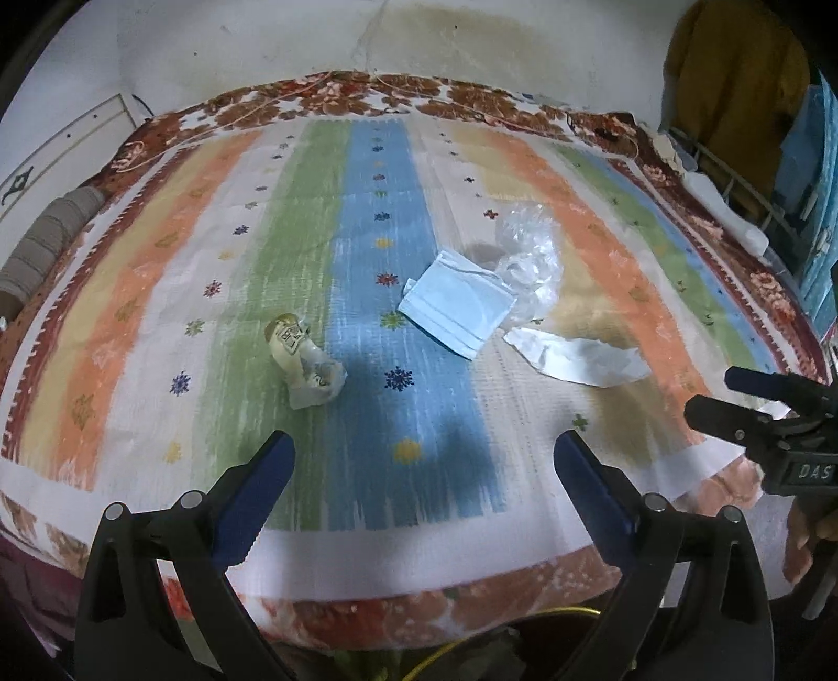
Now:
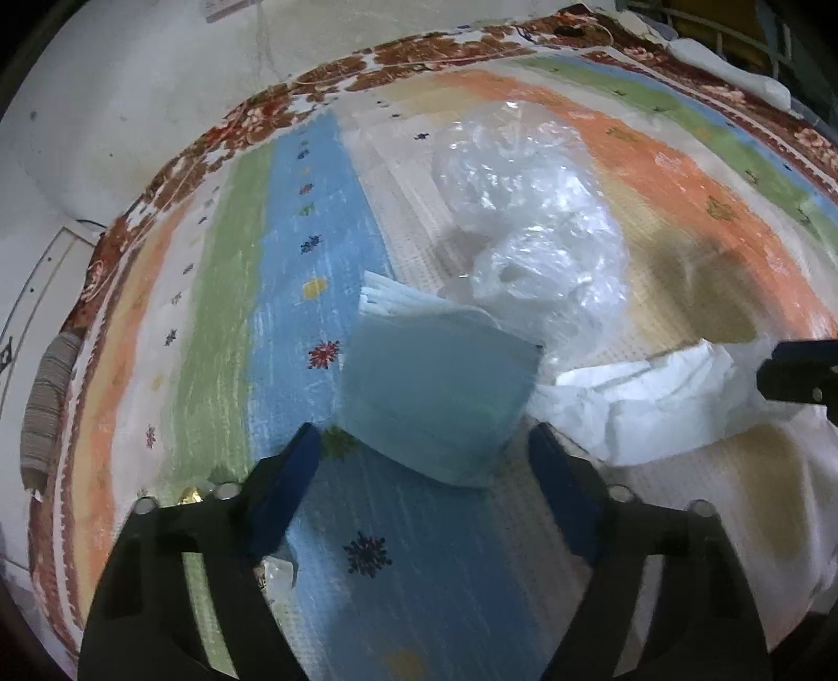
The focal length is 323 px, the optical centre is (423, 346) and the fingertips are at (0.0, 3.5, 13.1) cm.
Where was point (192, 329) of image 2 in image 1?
[268, 231]
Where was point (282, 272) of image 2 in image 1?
[357, 224]
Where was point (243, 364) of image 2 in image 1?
[326, 266]
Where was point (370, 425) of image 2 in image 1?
[421, 313]
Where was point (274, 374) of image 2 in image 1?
[350, 278]
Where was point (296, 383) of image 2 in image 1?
[366, 287]
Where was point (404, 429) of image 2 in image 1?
[441, 318]
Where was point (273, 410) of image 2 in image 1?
[349, 295]
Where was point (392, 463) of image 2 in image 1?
[426, 335]
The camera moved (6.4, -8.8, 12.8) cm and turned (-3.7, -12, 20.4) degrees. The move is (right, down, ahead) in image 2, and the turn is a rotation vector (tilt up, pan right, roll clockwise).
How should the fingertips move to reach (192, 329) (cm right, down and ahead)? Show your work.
Match in image 1: (268, 231)
Lens distortion: too large to triangulate
Depth by eye: about 24.8 cm
Right of the camera: about -21.9 cm
Down from the camera: about -1.6 cm
From the fingertips = (right, down, depth) - fingertips = (-21.9, -1.6, 24.8) - (0.0, 3.5, 13.1) = (-21.9, -5.1, 11.7) cm
Between the fingers? no
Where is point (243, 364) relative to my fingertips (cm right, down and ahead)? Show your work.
Match in image 1: (326, 266)
Lens distortion: too large to triangulate
Depth by eye: about 20.1 cm
Right of the camera: about -12.6 cm
Down from the camera: about 1.3 cm
From the fingertips = (right, down, depth) - fingertips = (-12.6, 1.3, 20.1) - (0.0, 3.5, 13.1) = (-12.6, -2.2, 7.0) cm
Between the fingers? no
